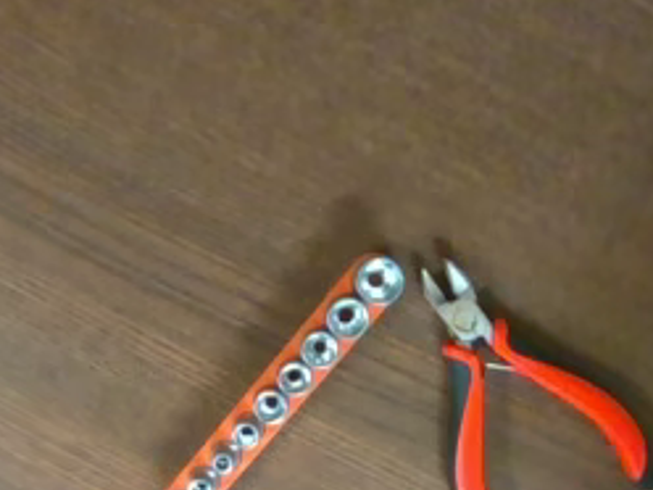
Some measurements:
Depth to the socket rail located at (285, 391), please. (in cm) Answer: 29.2 cm
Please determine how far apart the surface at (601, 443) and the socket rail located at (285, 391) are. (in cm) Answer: 11.7 cm
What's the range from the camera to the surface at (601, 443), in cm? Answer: 31.3 cm
